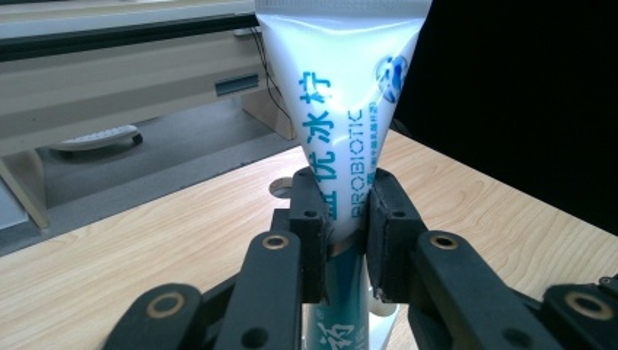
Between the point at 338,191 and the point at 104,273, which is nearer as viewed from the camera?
the point at 338,191

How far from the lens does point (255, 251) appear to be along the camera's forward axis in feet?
0.224

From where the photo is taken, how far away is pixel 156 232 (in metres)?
0.374

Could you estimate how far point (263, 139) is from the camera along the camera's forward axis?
5.776 ft

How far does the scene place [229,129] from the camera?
186.8cm

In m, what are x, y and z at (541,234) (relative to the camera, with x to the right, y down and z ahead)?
(0.265, 0.067, 0.358)

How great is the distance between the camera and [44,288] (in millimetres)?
315

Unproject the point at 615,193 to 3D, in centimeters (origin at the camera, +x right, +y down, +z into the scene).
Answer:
(59.0, 3.5, 60.5)

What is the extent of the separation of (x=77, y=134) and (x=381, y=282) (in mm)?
1412

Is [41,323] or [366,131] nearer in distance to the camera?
[366,131]

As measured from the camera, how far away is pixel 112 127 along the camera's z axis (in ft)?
4.010

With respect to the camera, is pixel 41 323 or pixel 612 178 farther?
pixel 612 178

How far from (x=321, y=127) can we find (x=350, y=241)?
3.5cm

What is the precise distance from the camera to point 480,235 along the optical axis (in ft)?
1.179

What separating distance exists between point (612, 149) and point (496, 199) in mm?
376

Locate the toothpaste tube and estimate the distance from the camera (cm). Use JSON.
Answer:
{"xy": [343, 110], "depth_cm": 7.8}

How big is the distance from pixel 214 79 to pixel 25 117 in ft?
2.170

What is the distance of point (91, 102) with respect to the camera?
1144 millimetres
